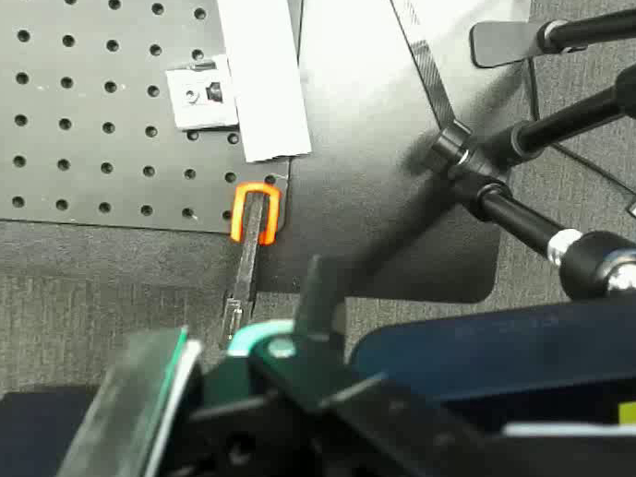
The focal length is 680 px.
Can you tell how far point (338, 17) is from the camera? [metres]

Looks like 0.50m.

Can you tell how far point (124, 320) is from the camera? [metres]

Looks like 1.34m.

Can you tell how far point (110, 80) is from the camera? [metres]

Looks like 0.50m.

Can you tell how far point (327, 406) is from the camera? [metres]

Looks like 0.10m.

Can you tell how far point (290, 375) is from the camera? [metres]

Looks like 0.11m.

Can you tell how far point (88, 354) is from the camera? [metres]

Looks like 1.34m.

